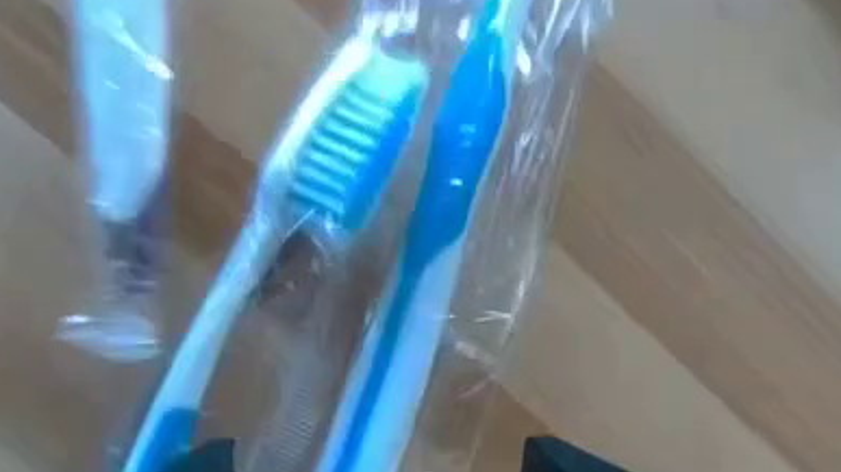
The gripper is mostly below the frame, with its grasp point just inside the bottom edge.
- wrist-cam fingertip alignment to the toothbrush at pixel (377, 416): 0.3 centimeters left / 1.0 centimeters up.
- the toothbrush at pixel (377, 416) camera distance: 10.2 centimeters.
